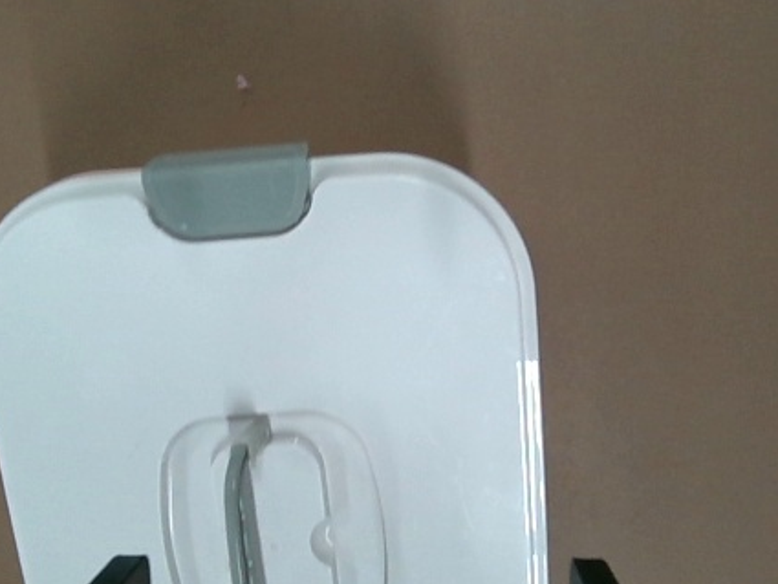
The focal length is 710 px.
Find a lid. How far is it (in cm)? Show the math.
Pixel: (279, 403)
Edge pixels: (2, 471), (541, 448)
Apparent span = sqrt((541 - 2)^2 + (471 - 448)^2) = 539 px
True span ≈ 22.8 cm
Distance from the camera = focal length * true span / apparent span = 710 * 22.8 / 539 = 30.0 cm
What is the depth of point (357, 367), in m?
0.29
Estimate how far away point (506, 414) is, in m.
0.29
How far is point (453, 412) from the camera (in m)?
0.29
